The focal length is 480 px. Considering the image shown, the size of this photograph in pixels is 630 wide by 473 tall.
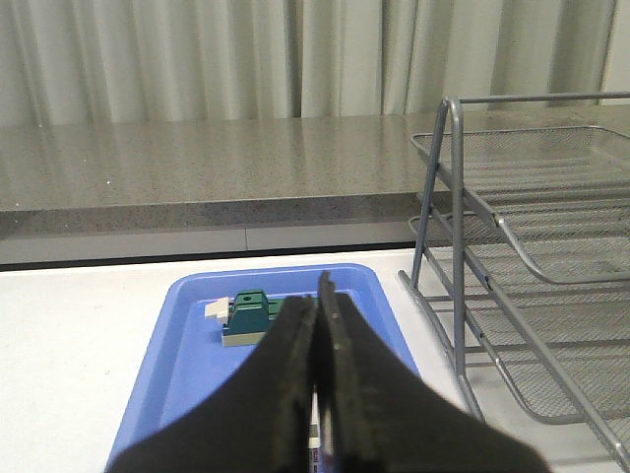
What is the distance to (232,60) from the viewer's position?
4.080 feet

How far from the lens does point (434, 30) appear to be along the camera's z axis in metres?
1.269

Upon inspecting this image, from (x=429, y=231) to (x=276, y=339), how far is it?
580mm

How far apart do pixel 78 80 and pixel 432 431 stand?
55.55 inches

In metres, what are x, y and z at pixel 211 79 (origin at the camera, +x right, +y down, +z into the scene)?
(-0.280, -0.361, 1.294)

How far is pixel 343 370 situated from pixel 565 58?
4.868ft

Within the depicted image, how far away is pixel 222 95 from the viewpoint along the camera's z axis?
4.260 ft

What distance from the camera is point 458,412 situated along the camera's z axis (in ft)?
0.209

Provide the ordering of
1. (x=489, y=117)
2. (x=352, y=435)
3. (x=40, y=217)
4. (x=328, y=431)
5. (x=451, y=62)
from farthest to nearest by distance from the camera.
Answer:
1. (x=451, y=62)
2. (x=489, y=117)
3. (x=40, y=217)
4. (x=328, y=431)
5. (x=352, y=435)

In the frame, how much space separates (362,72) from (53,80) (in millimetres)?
787

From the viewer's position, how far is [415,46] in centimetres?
127.0

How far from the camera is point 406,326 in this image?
0.580 meters

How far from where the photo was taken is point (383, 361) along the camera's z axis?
78 millimetres

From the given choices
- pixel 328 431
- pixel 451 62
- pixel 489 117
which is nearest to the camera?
pixel 328 431

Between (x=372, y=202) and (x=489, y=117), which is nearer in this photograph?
(x=372, y=202)

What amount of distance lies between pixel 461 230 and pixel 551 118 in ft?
2.852

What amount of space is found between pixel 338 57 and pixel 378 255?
711 millimetres

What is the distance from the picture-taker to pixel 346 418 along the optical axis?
2.57 inches

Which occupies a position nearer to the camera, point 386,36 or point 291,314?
point 291,314

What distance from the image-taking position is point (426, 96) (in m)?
1.339

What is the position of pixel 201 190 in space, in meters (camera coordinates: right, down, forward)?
(-0.182, -0.038, 0.768)

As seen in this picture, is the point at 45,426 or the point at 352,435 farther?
the point at 45,426

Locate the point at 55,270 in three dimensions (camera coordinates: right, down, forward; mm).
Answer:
(-392, 84, 733)
